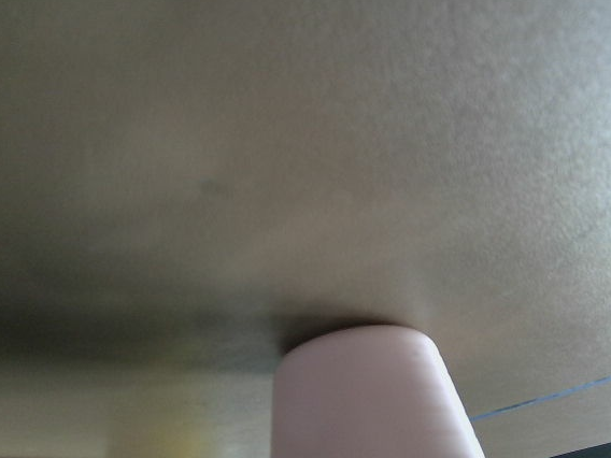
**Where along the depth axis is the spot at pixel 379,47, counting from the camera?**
2.8 in

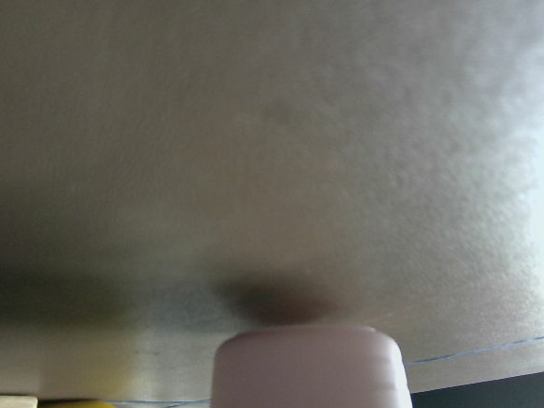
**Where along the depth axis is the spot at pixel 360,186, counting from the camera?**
2.8 in

